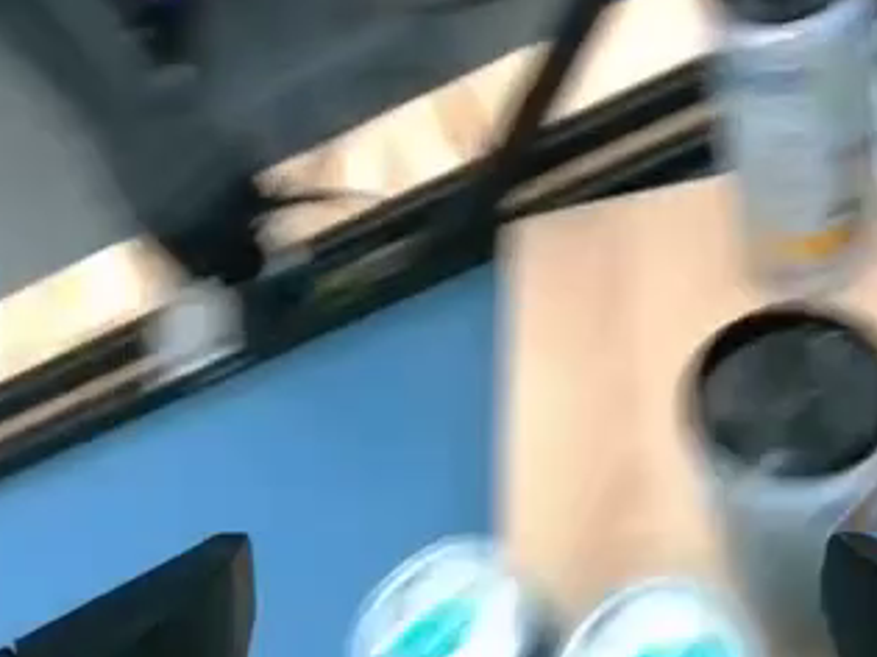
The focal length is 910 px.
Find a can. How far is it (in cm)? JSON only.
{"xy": [797, 4], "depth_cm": 33.8}
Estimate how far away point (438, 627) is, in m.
0.262
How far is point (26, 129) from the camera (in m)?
2.765
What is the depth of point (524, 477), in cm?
44.2
